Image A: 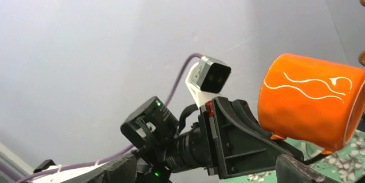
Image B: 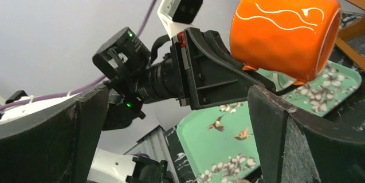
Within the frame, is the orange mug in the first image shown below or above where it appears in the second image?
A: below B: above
A
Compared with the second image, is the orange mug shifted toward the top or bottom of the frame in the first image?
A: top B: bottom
B
